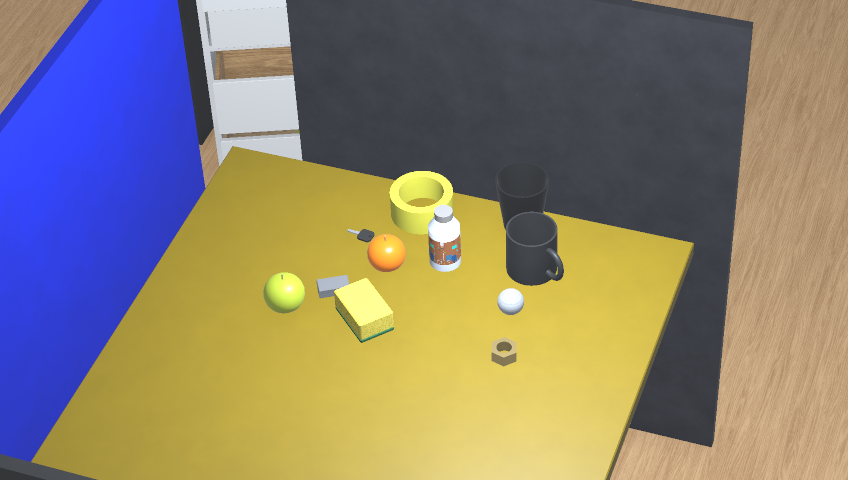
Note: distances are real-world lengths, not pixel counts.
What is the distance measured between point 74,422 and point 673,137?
1191 millimetres

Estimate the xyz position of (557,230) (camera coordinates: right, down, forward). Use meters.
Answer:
(0.214, -0.015, 3.249)

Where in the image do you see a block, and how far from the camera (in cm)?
(331,285), 327.2 cm

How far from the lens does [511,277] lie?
129.58 inches

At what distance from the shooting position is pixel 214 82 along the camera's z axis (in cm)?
427.0

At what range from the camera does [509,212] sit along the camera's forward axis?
3325 mm

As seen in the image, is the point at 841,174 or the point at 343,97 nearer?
the point at 343,97

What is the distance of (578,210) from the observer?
3795mm

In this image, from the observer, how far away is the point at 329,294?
3.273 m

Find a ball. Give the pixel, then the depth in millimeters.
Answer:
(510, 301), 3204 millimeters

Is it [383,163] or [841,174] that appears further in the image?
[841,174]

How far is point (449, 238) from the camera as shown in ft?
10.702

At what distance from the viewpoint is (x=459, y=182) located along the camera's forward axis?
12.638 ft

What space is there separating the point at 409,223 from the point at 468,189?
0.506 metres

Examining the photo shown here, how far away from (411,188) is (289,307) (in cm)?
34.0

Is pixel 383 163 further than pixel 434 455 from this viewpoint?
Yes

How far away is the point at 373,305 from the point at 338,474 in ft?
1.042

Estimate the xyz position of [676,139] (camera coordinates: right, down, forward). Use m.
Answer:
(0.449, -0.179, 3.596)

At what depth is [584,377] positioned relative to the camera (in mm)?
3130
